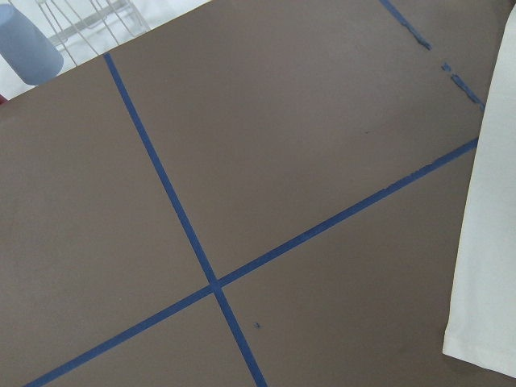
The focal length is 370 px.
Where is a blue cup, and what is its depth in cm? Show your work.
Location: (28, 44)
Edge pixels: (5, 61), (39, 30)
Size in the image = sqrt((39 - 5)^2 + (61 - 30)^2) = 46 px
Physical size ≈ 7.4 cm
Depth = focal length * physical size / size in the image = 370 * 7.4 / 46 = 59.5 cm
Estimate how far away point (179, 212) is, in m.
0.472
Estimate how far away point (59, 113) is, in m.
0.547
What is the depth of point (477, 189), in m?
0.441
